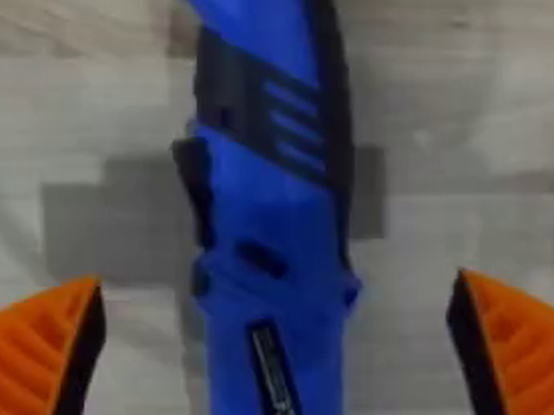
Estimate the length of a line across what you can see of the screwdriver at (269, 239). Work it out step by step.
Physical size ~ 4.7 cm
Edges: (198, 242), (348, 237)
Size in pixels = sqrt((348 - 198)**2 + (242 - 237)**2) = 150 px
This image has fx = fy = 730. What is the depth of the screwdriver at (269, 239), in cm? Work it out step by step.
Depth = focal length * physical size / size in pixels = 730 * 4.7 / 150 = 22.9 cm
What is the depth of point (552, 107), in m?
0.251
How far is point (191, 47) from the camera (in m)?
0.235
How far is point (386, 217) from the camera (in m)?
0.262
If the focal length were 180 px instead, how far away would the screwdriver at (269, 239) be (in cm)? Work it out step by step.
Depth = focal length * physical size / size in pixels = 180 * 4.7 / 150 = 5.6 cm
